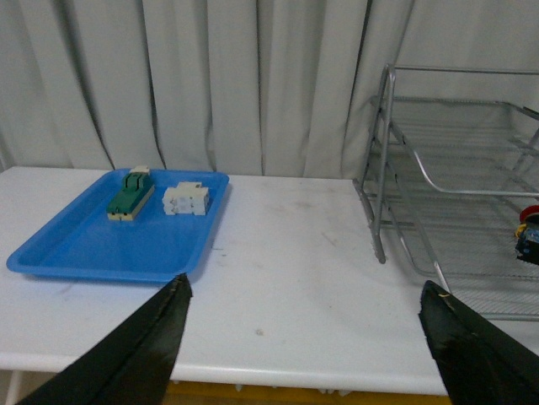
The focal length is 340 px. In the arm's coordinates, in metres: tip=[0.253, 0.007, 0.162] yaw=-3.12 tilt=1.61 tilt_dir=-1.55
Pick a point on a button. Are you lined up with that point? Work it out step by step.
Button: pixel (529, 235)
Going straight down, the gripper lands: below the image
Error right in the image ≈ 0.279 m
Error up in the image ≈ 0.228 m
Image right, in the arm's axes = (cos(yaw), sin(yaw)) = (cos(-3.12), sin(-3.12)) = (-1.000, -0.022)
Image up, in the arm's axes = (-sin(yaw), cos(yaw)) = (0.022, -1.000)
Move = error right × image right + error up × image up = 0.279 × (-1.000, -0.022) + 0.228 × (0.022, -1.000) = (-0.274, -0.234) m
New position = tip + move = (0.253, 0.007) + (-0.274, -0.234) = (-0.021, -0.227) m
Distance to move = √((-0.274)² + (-0.234)²) = 0.360 m
Lined up (within 0.02 m)? 0.360 ≥ 0.02, so no
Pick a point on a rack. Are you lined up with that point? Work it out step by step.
Rack: pixel (384, 169)
Going straight down, the gripper lands: below the image
Error right in the image ≈ 0.169 m
Error up in the image ≈ 0.396 m
Image right, in the arm's axes = (cos(yaw), sin(yaw)) = (cos(-3.12), sin(-3.12)) = (-1.000, -0.022)
Image up, in the arm's axes = (-sin(yaw), cos(yaw)) = (0.022, -1.000)
Move = error right × image right + error up × image up = 0.169 × (-1.000, -0.022) + 0.396 × (0.022, -1.000) = (-0.160, -0.400) m
New position = tip + move = (0.253, 0.007) + (-0.160, -0.400) = (0.093, -0.393) m
Distance to move = √((-0.160)² + (-0.400)²) = 0.431 m
Lined up (within 0.02 m)? 0.431 ≥ 0.02, so no
